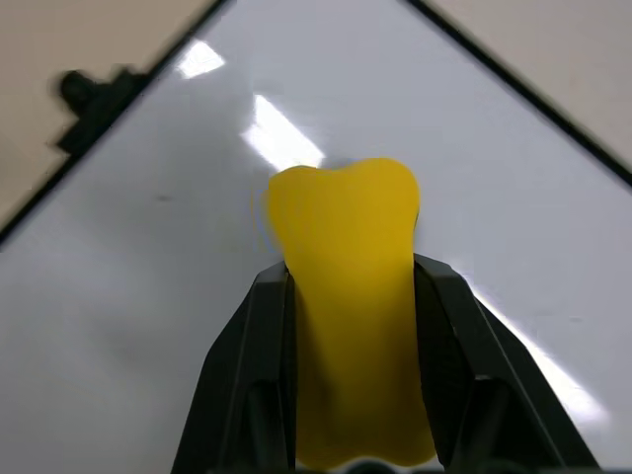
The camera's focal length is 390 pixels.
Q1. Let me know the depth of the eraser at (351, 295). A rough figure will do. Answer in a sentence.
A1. From the viewpoint of this photo, the eraser at (351, 295) is 9 centimeters away.

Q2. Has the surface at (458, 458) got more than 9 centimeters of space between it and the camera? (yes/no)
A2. no

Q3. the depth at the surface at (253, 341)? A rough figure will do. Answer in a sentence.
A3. The distance between the lens and the surface at (253, 341) is 7 centimeters.

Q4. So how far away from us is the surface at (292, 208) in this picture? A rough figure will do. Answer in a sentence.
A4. The distance from the camera to the surface at (292, 208) comes out to 9 centimeters.

